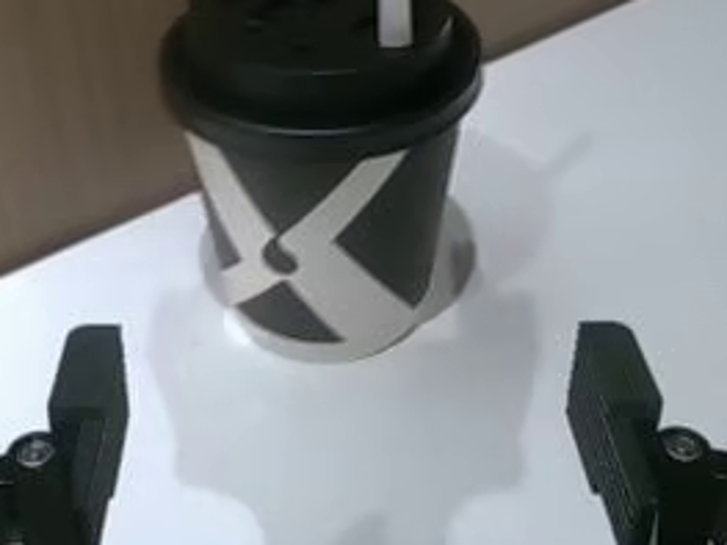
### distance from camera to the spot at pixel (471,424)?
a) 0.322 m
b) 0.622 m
a

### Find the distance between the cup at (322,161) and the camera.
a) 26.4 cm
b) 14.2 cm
a

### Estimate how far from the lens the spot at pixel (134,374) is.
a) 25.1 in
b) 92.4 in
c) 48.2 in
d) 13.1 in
d

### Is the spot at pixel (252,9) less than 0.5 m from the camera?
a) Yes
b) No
a

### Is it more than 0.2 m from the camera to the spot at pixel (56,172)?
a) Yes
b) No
a

